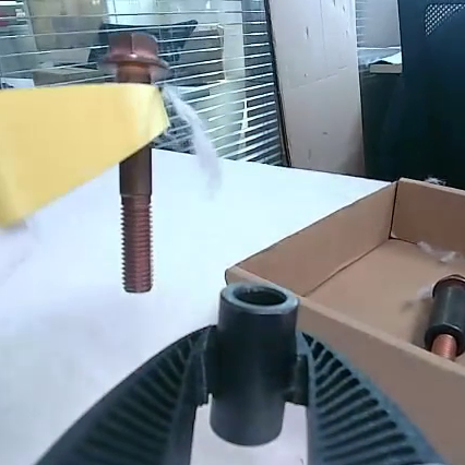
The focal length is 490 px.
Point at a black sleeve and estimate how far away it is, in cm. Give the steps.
Position in the image: (254, 361)
Endpoints: (257, 284), (257, 445)
Span in the image = 445 - 284 = 161 px
Physical span ≈ 4.1 cm
Depth = focal length * physical span / span in the image = 490 * 4.1 / 161 = 12.5 cm
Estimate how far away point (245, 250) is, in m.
0.320
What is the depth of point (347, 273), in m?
0.288
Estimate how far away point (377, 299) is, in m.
0.262
